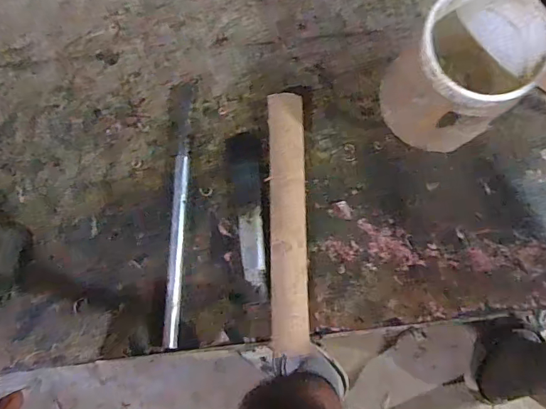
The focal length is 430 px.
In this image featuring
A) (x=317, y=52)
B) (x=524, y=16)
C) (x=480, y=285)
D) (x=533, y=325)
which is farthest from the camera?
(x=533, y=325)

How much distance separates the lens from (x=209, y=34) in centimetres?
43.8

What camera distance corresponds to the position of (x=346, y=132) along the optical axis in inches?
16.30

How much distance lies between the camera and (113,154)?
40.4cm

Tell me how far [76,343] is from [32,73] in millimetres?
263

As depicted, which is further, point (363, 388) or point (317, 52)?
point (363, 388)

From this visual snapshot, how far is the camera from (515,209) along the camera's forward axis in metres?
0.402

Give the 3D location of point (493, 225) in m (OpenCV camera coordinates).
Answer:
(0.204, 0.019, 0.398)

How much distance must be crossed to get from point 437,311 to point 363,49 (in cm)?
26.3

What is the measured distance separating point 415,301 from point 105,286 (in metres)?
0.272

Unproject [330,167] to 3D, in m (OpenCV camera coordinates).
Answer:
(0.054, -0.035, 0.406)

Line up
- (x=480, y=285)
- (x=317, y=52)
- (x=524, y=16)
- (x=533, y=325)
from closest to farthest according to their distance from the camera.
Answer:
(x=524, y=16) → (x=480, y=285) → (x=317, y=52) → (x=533, y=325)

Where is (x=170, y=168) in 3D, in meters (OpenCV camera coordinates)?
(-0.095, -0.033, 0.400)

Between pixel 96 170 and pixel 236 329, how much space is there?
0.638 ft

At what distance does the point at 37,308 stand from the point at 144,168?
15.1 centimetres

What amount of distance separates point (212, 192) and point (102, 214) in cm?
10.1

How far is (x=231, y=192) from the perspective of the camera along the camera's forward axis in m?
0.399

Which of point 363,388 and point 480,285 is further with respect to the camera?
point 363,388

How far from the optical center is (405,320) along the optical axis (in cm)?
37.5

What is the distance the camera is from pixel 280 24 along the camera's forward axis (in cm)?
44.2

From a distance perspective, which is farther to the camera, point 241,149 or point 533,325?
point 533,325

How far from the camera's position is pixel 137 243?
387 millimetres

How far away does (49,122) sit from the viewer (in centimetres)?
41.1
